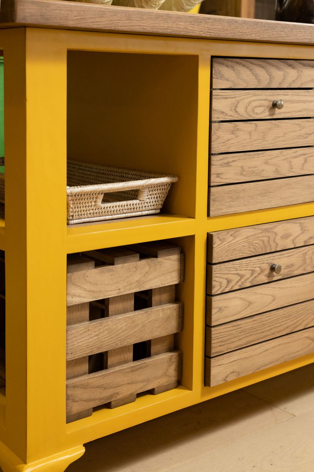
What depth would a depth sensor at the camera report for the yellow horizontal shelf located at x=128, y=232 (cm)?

Roughly 159 cm

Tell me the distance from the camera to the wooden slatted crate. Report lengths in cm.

Roughly 163 cm

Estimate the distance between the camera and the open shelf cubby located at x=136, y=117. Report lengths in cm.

Roughly 178 cm

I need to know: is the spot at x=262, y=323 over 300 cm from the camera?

Nope

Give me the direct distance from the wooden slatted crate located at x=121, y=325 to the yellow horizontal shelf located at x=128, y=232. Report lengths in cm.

Roughly 17 cm

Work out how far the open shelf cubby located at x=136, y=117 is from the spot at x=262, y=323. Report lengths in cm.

Roughly 47 cm

